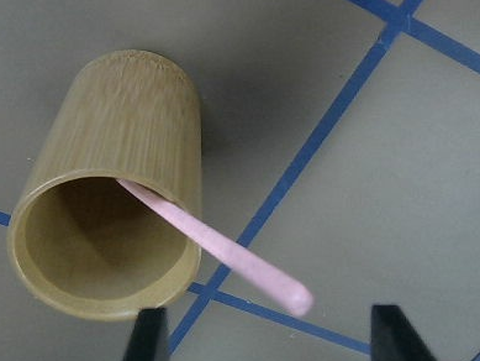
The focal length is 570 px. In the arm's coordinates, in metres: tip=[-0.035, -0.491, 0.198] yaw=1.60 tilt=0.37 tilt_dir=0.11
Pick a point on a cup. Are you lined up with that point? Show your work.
Cup: pixel (93, 252)
Spot straight below the gripper: (260, 277)
Offset right in the image ≈ -0.076 m
Offset up in the image ≈ -0.061 m, ignoring height (the point only appears above the landing spot because of the viewpoint)
Image right, in the arm's axes = (cos(yaw), sin(yaw)) = (cos(1.60), sin(1.60)) = (-0.029, 1.000)
Image up, in the arm's axes = (-sin(yaw), cos(yaw)) = (-1.000, -0.029)
Move = offset right * image right + offset up * image up = -0.076 * (-0.029, 1.000) + (-0.061) * (-1.000, -0.029) = (0.063, -0.074) m
New position = tip + move = (-0.035, -0.491) + (0.063, -0.074) = (0.028, -0.565) m
Distance to move = sqrt(0.063^2 + (-0.074)^2) = 0.097 m
Lined up (within 0.02 m)? 0.097 >= 0.02, so no
